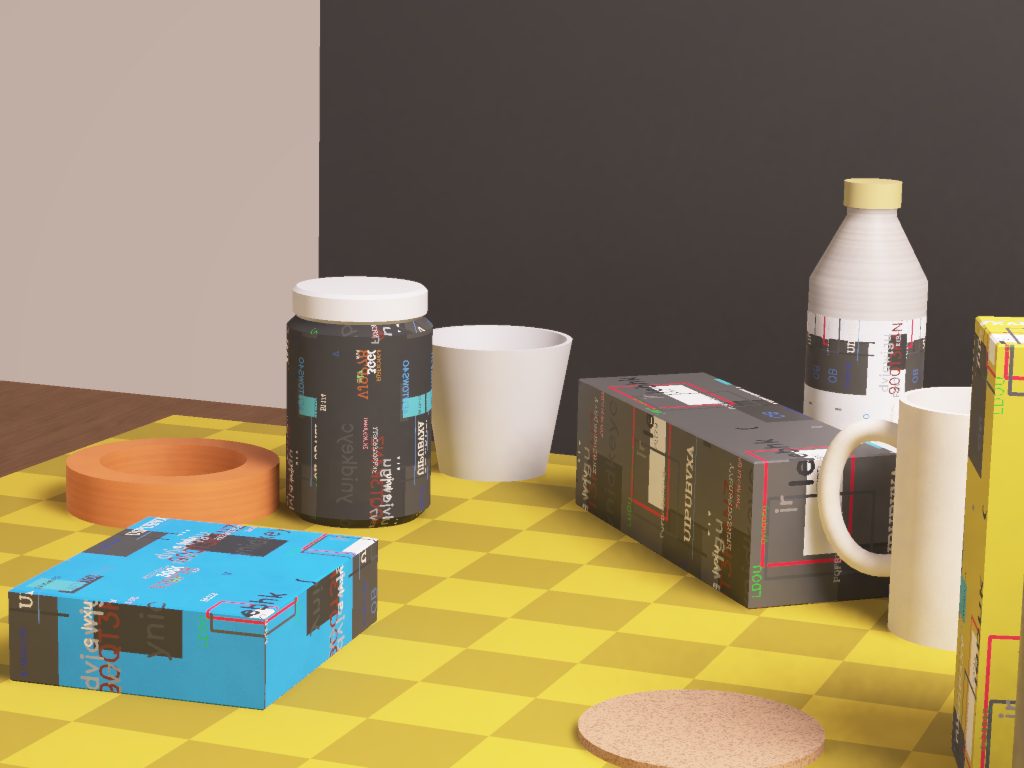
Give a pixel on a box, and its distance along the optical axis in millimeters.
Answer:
(194, 612), 919 millimeters

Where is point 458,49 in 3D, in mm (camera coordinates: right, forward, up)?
(-36, 1609, 226)

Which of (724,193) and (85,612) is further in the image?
(724,193)

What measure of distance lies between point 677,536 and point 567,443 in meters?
0.492

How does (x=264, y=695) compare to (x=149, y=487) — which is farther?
(x=149, y=487)

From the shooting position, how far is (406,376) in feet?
3.905

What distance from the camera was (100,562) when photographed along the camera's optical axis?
3.227 feet

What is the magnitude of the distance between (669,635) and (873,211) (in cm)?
31.6

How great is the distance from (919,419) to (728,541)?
0.395 ft

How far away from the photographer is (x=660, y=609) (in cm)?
106.8

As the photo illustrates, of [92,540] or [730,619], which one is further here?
[92,540]

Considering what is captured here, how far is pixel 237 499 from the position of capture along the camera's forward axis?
1.201 meters

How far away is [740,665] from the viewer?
3.242 feet

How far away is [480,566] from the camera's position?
113.4 centimetres

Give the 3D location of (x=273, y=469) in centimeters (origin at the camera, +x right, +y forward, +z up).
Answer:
(-12.3, 122.5, -4.4)

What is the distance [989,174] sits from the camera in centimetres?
149.4

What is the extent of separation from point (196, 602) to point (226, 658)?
0.026 meters

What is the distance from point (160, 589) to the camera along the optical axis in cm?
94.5
